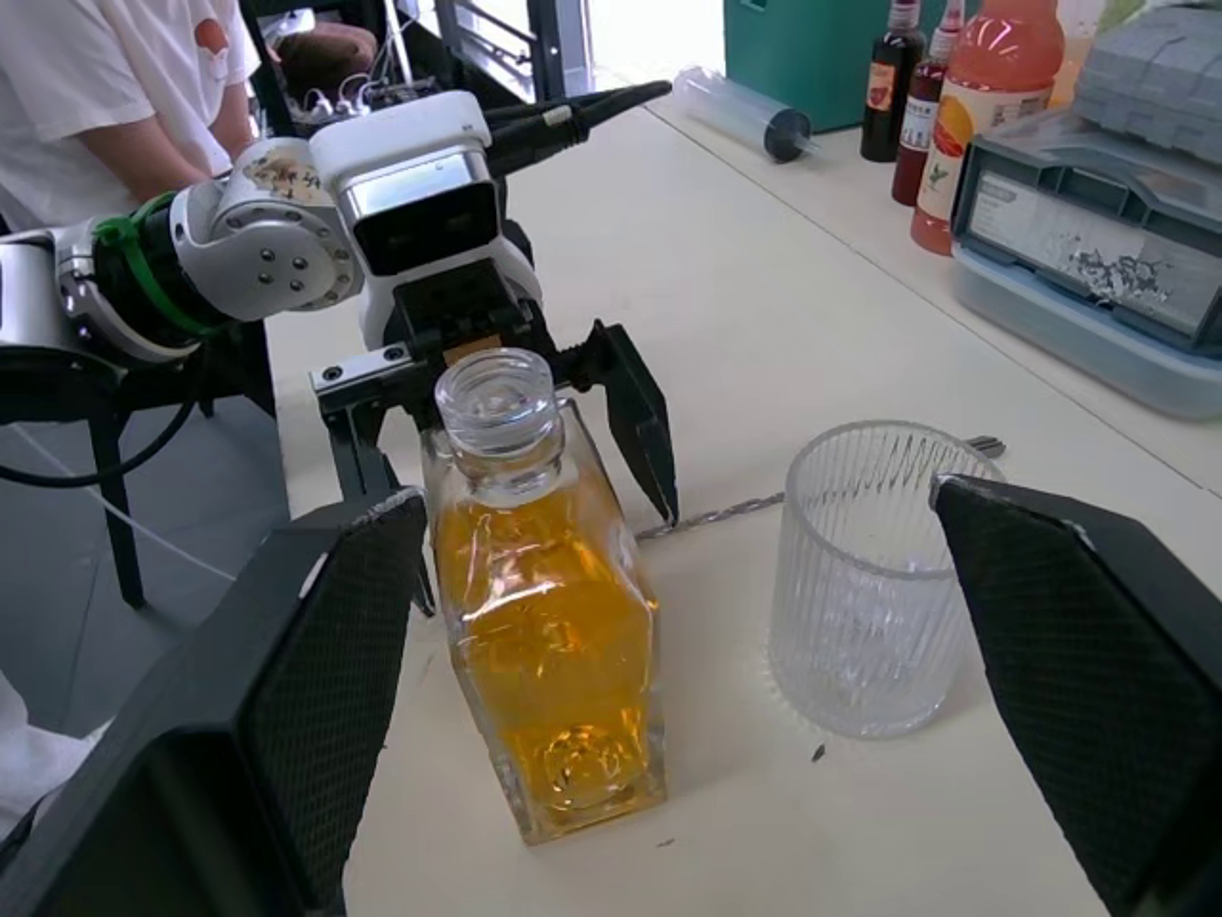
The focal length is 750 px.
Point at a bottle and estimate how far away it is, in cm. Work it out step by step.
Pixel: (548, 610)
Opposite edges: (445, 618), (636, 555)
Apparent span = sqrt((636 - 445)^2 + (618 - 555)^2) = 201 px
True span: about 5.0 cm
Depth = focal length * true span / apparent span = 750 * 5.0 / 201 = 18.7 cm
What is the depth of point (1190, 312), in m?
0.354
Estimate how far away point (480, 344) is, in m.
0.228
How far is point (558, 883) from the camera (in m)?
0.234
